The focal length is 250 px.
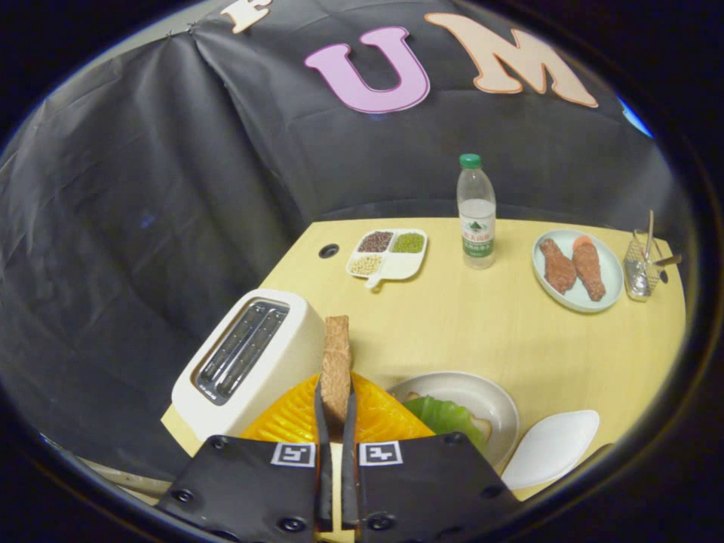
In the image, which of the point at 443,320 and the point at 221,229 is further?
the point at 221,229

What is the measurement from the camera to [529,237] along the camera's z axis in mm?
442

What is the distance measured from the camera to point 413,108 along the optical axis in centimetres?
45.1

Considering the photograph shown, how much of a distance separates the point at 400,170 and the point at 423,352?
0.53 m

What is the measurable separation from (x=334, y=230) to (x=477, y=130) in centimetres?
50.5

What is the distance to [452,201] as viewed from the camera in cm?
63.0

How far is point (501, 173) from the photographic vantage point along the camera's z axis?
1.618 ft

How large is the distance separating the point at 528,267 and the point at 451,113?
414 mm

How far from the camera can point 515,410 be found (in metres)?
0.20

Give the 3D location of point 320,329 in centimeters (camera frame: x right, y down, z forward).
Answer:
(-4.8, 7.8, 27.7)

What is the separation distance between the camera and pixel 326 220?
32.74 inches

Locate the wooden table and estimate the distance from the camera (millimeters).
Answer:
[491,324], 332 millimeters

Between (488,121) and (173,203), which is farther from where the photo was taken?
(173,203)

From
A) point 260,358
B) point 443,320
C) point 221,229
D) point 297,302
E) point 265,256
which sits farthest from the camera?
point 265,256

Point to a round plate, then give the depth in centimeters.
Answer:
(491, 400), 23.3 centimeters

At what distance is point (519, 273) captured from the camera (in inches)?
15.18

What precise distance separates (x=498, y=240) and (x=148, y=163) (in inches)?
37.87

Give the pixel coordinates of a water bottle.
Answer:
(476, 216)

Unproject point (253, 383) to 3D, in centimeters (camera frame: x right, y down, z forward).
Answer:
(-9.9, 11.9, 19.1)

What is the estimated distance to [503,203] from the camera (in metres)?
0.56
